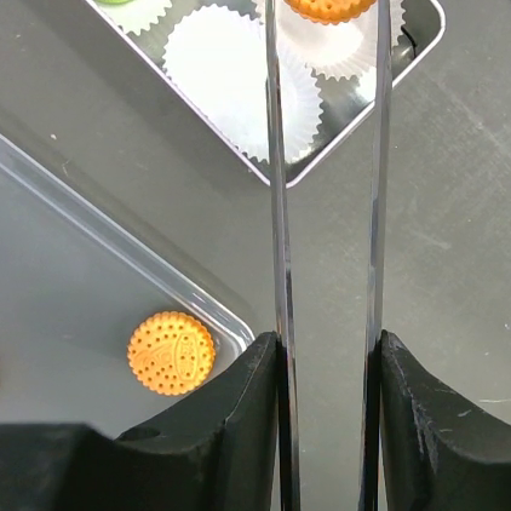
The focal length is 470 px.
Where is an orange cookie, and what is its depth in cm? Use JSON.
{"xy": [170, 346], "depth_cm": 26.8}
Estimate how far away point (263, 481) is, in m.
0.109
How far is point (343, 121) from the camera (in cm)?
24.3
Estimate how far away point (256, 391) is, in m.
0.100
